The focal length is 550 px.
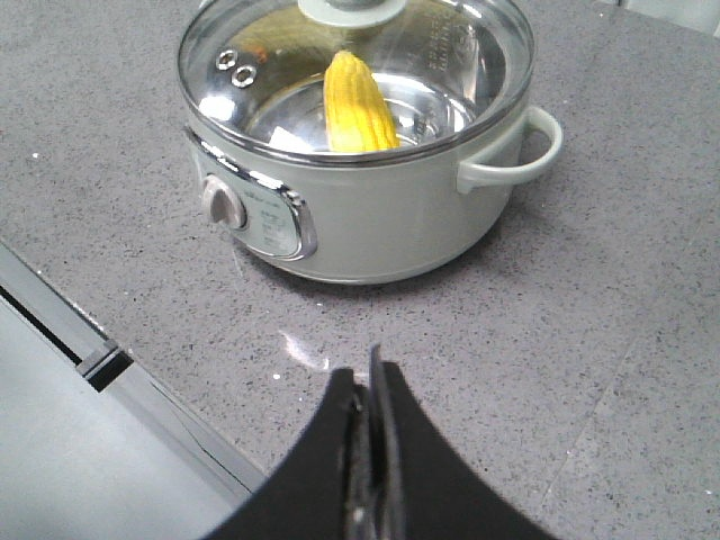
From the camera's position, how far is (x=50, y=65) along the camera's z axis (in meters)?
0.62

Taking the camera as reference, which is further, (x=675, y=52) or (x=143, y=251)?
(x=675, y=52)

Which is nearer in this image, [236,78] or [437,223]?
[437,223]

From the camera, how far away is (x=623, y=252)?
431 millimetres

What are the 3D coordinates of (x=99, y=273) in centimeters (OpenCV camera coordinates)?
(-20.2, 1.3, 43.8)

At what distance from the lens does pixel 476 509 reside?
0.217ft

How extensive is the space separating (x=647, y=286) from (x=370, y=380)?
1.223 ft

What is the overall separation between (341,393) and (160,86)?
1.871 feet

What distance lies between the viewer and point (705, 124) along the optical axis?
51.9cm

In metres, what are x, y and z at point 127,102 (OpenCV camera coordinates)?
(-0.235, -0.158, 0.573)

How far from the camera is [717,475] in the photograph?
0.33m

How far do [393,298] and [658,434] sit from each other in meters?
0.19

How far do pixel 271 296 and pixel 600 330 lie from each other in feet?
0.78

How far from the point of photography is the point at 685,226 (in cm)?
44.5

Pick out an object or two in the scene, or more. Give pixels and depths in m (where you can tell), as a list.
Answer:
- glass lid [371, 68]
- corn [357, 104]: 0.409 m

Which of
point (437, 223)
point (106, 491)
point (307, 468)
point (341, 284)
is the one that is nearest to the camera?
point (307, 468)

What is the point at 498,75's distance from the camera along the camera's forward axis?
1.208 ft

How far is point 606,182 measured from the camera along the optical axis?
478mm
